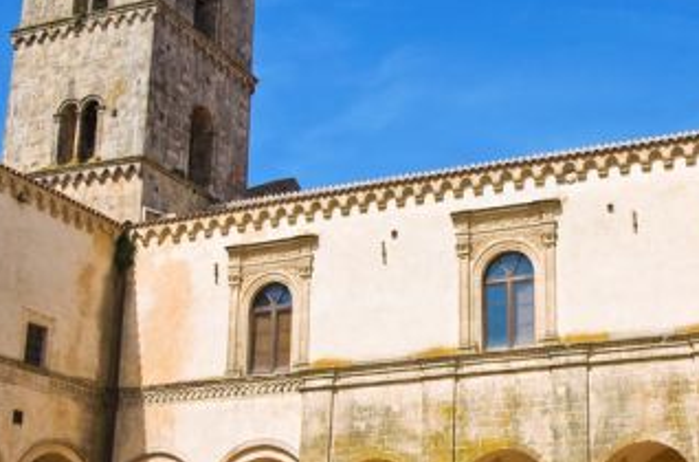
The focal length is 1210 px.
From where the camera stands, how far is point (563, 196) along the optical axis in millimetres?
22817

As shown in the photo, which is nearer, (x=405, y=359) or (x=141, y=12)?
(x=405, y=359)

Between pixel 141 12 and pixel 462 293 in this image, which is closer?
pixel 462 293

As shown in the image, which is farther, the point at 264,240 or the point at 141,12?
the point at 141,12

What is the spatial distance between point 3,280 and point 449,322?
28.5 ft

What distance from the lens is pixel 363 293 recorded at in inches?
955

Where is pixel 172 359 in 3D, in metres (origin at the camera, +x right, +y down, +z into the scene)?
(-3.69, 2.71, 26.15)

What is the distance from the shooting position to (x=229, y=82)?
114ft

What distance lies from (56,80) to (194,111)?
3.58 metres

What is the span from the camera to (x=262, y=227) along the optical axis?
2599 centimetres

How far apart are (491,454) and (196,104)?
14.9 m

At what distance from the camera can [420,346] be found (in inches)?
915

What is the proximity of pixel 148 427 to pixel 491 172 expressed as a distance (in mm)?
8971

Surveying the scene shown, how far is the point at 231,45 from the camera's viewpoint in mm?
35194

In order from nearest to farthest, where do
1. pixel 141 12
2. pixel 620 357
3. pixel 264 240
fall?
pixel 620 357
pixel 264 240
pixel 141 12

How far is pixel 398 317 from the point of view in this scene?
23.7 m

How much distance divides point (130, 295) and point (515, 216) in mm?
9180

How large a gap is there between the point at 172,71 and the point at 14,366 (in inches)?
412

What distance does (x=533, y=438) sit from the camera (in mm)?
21360

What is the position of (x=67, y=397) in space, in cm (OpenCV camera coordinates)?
(-568, 337, 2545)

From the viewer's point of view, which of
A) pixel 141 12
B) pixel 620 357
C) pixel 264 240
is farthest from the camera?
pixel 141 12

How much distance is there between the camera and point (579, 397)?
2109 cm

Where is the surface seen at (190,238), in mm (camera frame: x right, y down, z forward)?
(-3420, 168, 26904)
